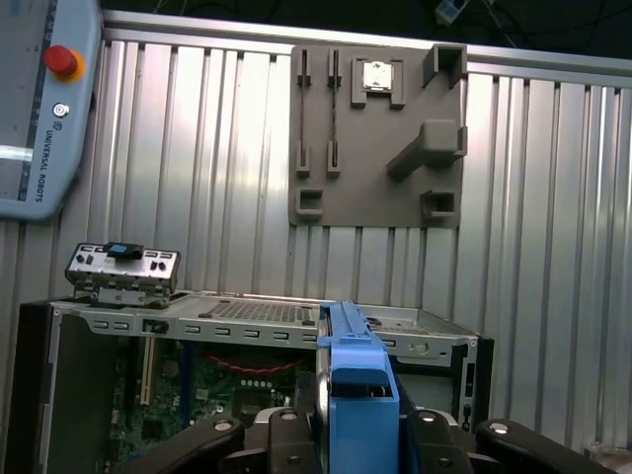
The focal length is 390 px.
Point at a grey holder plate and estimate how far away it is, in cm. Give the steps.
Location: (378, 140)
Endpoints: (377, 48), (377, 226)
Size in the image = 226 − 48 = 178 px
True size ≈ 21.1 cm
Distance = focal length × true size / size in the image = 390 × 21.1 / 178 = 46.2 cm
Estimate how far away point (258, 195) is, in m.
0.463
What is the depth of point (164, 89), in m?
0.462
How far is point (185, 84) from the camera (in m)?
0.463
